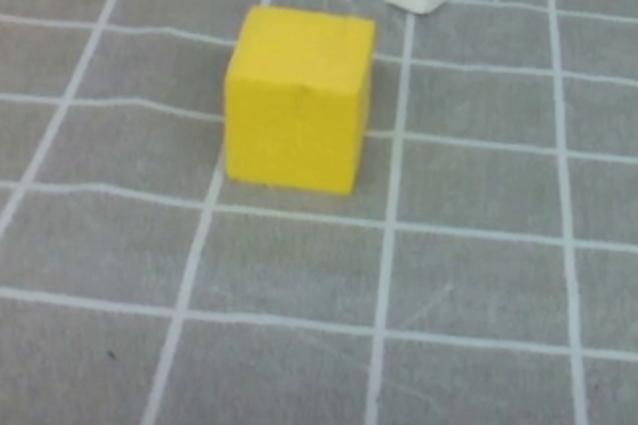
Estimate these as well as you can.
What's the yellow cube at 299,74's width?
Maybe 3.7 cm.
